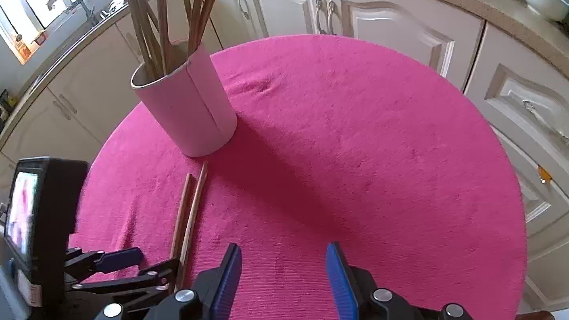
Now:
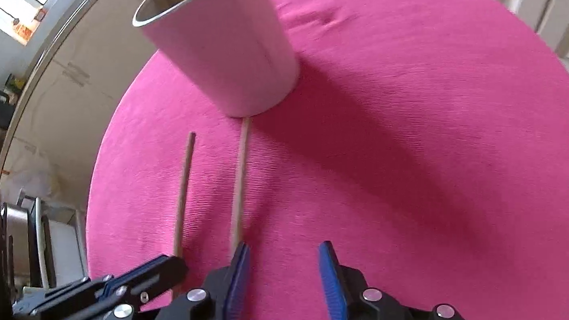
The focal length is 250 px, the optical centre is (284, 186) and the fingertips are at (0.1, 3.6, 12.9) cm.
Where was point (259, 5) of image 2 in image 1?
[209, 85]
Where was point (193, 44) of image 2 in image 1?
[165, 105]
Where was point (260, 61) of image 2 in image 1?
[206, 119]
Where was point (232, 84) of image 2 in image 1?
[188, 133]
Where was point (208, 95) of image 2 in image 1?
[174, 141]
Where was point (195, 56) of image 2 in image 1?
[166, 113]
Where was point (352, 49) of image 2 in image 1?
[276, 110]
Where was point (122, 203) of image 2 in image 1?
[104, 214]
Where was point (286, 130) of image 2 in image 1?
[224, 167]
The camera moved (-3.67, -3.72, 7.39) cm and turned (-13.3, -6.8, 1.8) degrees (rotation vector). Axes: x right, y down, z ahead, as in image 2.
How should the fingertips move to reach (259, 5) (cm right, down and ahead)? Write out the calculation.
In image 1: (209, 85)
Lens distortion: too large to triangulate
Depth ≈ 11.3 cm
Right of the camera ≈ -1.4 cm
Down from the camera ≈ -10.2 cm
Offset = (right, down, depth) - fingertips = (-1.4, -10.2, 11.3) - (0.1, 3.6, 12.9) = (-1.5, -13.8, -1.6) cm
Between the fingers? no
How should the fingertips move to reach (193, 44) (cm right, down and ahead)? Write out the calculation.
In image 1: (165, 105)
Lens distortion: too large to triangulate
Depth ≈ 11.2 cm
Right of the camera ≈ -4.9 cm
Down from the camera ≈ -7.6 cm
Offset = (right, down, depth) - fingertips = (-4.9, -7.6, 11.2) - (0.1, 3.6, 12.9) = (-5.0, -11.2, -1.7) cm
Between the fingers? no
